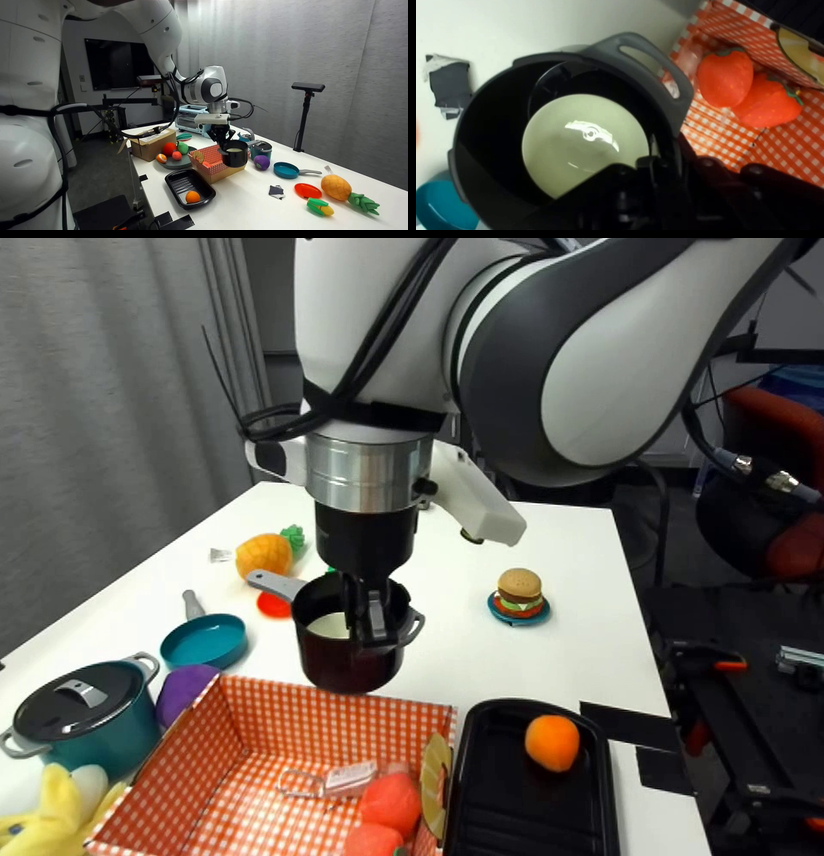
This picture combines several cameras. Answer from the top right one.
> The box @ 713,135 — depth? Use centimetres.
33.4 cm.
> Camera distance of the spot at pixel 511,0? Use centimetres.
29.1 cm.
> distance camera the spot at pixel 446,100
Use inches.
13.0 in.
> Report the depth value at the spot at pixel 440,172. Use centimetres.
38.4 cm.
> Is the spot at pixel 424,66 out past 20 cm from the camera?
Yep.
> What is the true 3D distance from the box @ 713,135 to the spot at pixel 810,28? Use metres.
0.139 m.
